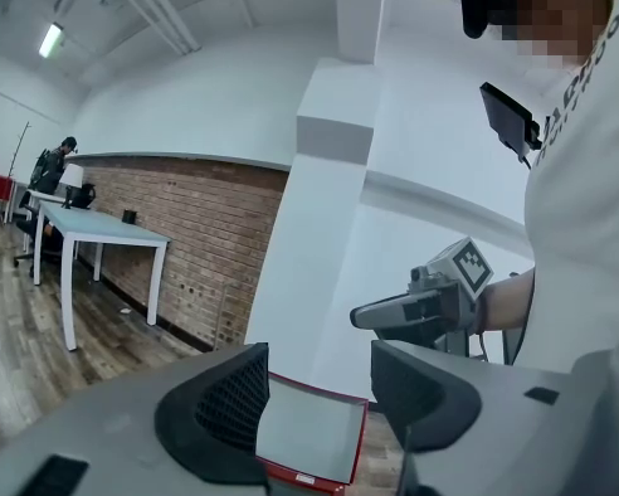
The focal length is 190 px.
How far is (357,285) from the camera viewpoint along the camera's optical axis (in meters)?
1.098

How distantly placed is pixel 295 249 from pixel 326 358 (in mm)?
713

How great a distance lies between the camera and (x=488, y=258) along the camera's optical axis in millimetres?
970

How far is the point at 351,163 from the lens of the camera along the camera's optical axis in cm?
98.2

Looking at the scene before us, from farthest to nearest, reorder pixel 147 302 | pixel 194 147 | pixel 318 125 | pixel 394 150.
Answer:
pixel 147 302 > pixel 194 147 > pixel 394 150 > pixel 318 125

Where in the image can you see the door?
(311,434)

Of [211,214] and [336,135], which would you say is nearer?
[336,135]

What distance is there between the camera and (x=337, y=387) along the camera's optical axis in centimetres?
106.6

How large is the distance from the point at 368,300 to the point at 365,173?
0.731 metres

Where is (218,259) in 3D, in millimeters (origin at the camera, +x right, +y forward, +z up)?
(-643, 1275, -83)

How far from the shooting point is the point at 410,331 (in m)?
0.192

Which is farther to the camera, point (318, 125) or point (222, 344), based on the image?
point (222, 344)

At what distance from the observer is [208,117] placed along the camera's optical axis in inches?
48.46

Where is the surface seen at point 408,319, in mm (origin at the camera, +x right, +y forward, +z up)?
(106, 183, -77)

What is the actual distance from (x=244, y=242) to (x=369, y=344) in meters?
1.038

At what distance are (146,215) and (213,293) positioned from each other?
1.007 meters

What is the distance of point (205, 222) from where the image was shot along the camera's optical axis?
51.72 inches

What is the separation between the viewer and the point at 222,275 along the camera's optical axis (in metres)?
1.263
